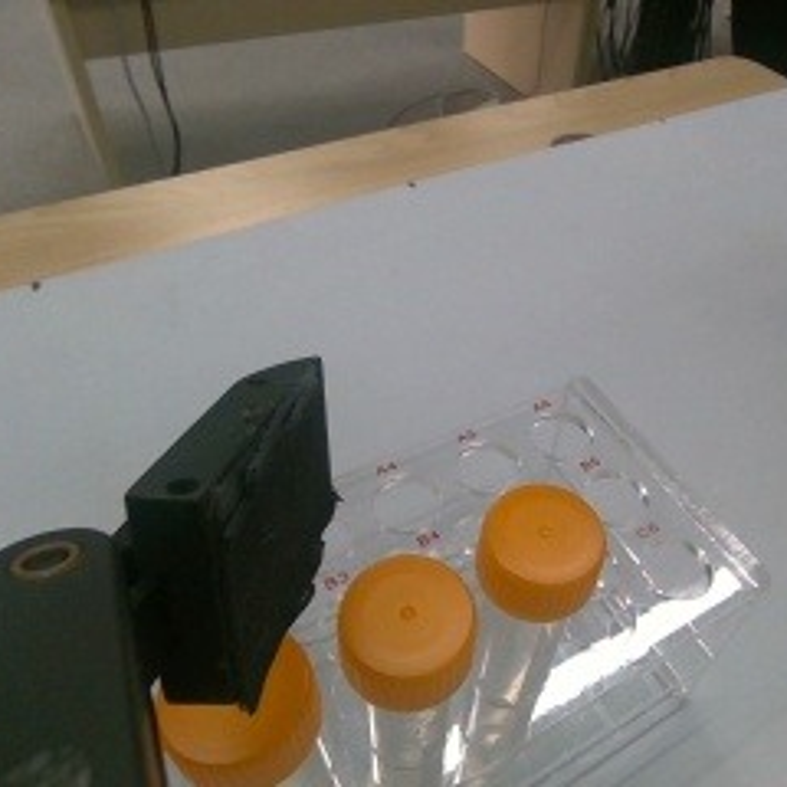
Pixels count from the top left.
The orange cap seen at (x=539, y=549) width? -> Looks like 1.9 cm.
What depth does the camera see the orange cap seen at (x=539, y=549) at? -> Approximately 11.5 cm.
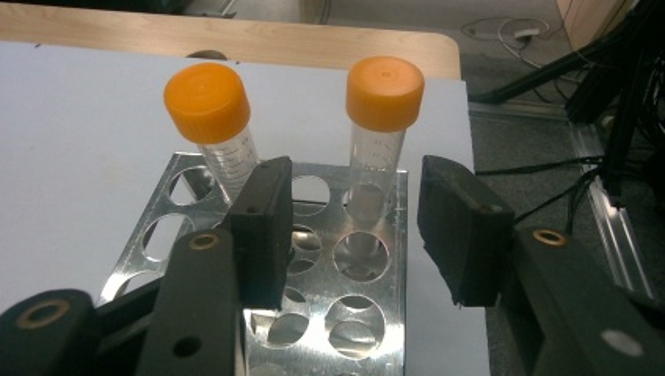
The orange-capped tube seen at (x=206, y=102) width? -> Looks like 1.7 cm.
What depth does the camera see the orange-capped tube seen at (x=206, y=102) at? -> Approximately 8.7 cm.
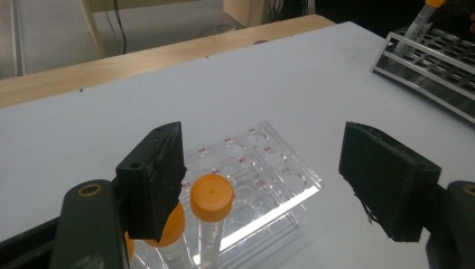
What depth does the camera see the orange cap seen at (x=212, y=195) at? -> Approximately 11.4 cm.
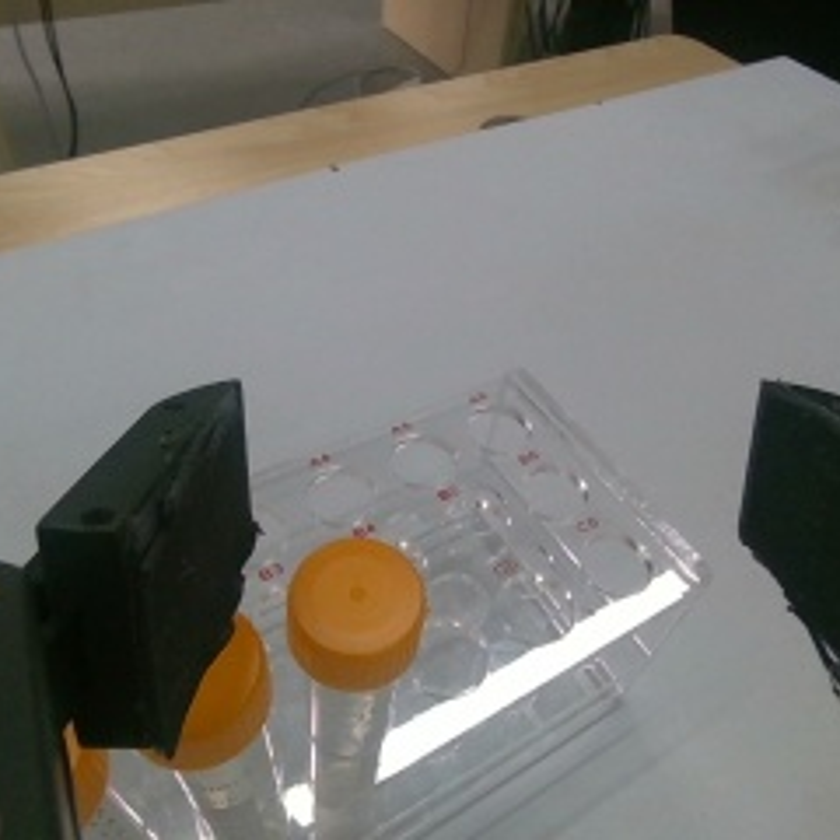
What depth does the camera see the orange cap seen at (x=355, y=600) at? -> Approximately 11.1 cm.
